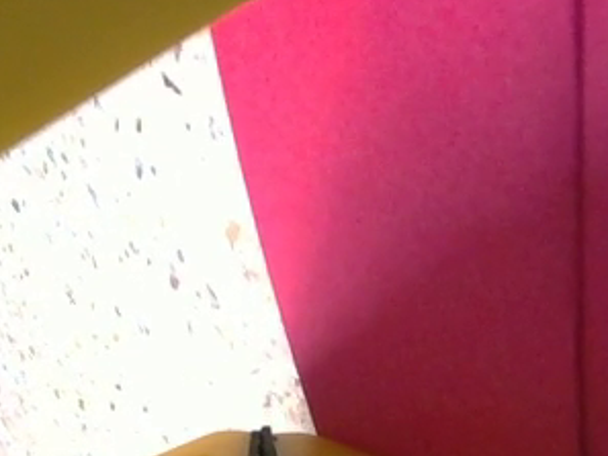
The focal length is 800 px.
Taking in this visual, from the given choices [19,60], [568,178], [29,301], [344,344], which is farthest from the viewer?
[29,301]

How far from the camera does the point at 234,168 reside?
91 mm

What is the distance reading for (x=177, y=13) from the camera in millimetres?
36

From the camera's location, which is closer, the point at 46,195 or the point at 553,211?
the point at 553,211

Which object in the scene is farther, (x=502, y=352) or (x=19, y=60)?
(x=502, y=352)

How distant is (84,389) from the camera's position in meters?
0.16

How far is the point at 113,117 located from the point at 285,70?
0.05m

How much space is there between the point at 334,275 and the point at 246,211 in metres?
0.02

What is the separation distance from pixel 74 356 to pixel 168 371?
0.04 meters

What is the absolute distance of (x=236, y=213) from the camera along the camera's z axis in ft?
0.31

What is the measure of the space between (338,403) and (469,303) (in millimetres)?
26

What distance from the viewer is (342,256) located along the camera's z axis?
0.08 meters

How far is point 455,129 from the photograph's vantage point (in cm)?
6.1

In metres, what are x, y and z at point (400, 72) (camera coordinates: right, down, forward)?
(0.007, -0.012, 0.062)

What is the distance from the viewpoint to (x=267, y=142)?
0.08 m

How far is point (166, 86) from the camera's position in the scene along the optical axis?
3.84 inches

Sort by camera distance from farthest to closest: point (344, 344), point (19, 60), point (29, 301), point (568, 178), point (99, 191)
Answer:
point (29, 301), point (99, 191), point (344, 344), point (568, 178), point (19, 60)

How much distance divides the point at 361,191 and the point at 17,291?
0.13 m

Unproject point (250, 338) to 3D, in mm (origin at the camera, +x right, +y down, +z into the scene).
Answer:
(-7, 14, 102)

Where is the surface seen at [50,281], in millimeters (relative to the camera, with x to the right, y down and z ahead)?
(-51, 11, 159)

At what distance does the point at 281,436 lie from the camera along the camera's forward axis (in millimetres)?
89

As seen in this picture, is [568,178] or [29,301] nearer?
[568,178]

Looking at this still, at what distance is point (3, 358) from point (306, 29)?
17.3cm
